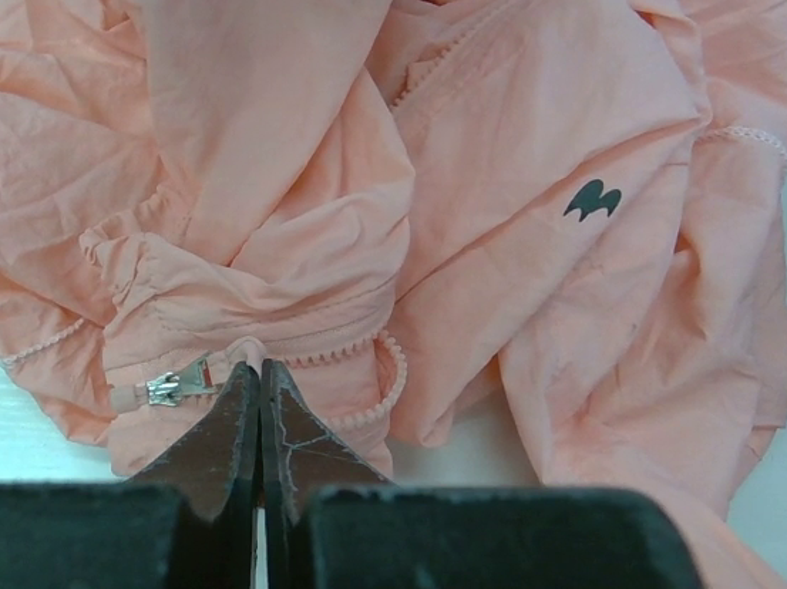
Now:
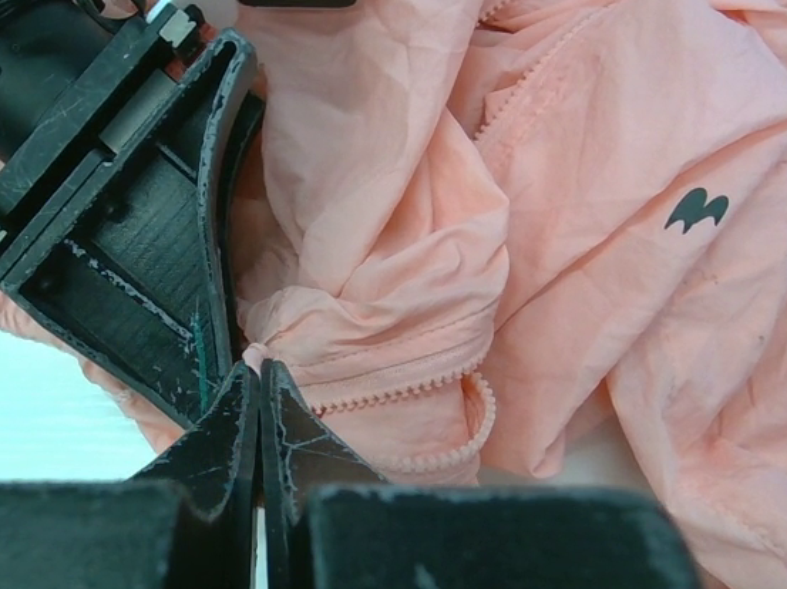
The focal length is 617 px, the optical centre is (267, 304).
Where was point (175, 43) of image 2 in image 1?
moved
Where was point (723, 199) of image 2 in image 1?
[617, 193]
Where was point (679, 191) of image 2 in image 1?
[580, 180]
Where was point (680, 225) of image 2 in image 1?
[578, 213]
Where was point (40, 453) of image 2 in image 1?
out of view
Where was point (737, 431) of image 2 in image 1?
[603, 410]
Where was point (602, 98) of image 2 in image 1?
[520, 81]
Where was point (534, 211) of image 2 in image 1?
[446, 186]
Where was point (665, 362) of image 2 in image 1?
[550, 342]
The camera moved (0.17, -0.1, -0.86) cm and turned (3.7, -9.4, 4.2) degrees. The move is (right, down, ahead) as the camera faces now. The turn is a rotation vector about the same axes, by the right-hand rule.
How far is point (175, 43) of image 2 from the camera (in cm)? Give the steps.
In image 1: it moved, so can't triangulate
Depth ≈ 17.2 cm
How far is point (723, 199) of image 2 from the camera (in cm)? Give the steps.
In image 1: (617, 193)
Lens distortion: small
With the camera's turn undone = (617, 193) rotated by (-3.7, 9.4, -4.2) degrees = (751, 192)
Parallax in x = 751 - 723 = 28 px
Pixels from centre = 751 - 267 = 484 px
Depth = (focal length × move right - pixels from centre × move ahead) / parallax = (617 × 0.17 - 484 × (-0.86)) / 28 = (104.89 - (-416.24)) / 28 = 521.13 / 28 = 18.6 cm
